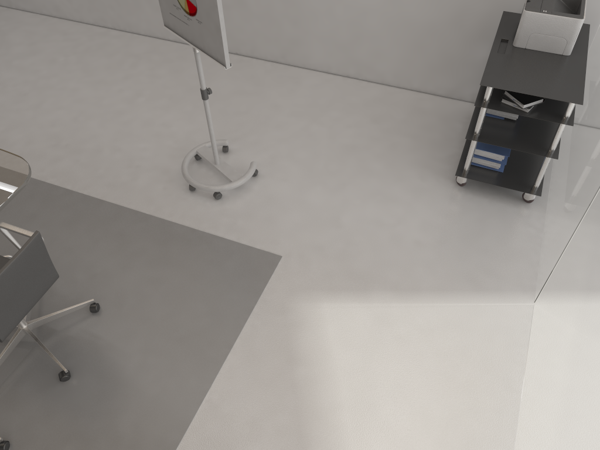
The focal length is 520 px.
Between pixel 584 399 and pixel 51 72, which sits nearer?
pixel 584 399

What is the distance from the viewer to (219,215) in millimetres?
3566

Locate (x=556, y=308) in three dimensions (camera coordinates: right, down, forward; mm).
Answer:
(1220, 396, 2467)

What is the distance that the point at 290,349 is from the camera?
2875 mm

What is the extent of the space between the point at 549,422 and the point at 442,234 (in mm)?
1527

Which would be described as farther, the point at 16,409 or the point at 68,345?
the point at 68,345

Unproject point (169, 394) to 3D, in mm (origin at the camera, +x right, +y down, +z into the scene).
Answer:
(-680, 885, 2711)

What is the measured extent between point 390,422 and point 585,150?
1809 mm

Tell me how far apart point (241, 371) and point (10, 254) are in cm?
177

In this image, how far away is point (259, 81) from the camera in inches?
183

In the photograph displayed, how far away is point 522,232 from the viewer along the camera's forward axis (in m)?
3.40

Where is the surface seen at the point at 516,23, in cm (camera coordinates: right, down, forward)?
(147, -137, 353)

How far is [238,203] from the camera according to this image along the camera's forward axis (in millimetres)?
3638

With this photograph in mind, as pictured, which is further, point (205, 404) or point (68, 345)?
point (68, 345)

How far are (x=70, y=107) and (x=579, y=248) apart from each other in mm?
4011

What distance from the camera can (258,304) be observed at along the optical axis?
307 cm

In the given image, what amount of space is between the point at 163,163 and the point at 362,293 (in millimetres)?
1854

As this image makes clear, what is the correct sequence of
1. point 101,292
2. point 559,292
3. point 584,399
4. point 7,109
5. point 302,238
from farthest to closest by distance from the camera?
point 7,109 → point 302,238 → point 101,292 → point 559,292 → point 584,399

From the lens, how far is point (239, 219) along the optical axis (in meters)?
3.54

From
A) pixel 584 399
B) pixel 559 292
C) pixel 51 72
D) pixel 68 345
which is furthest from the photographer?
pixel 51 72

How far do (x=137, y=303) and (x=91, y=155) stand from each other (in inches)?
59.5

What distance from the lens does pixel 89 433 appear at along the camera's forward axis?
2.58 metres

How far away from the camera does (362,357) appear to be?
283cm
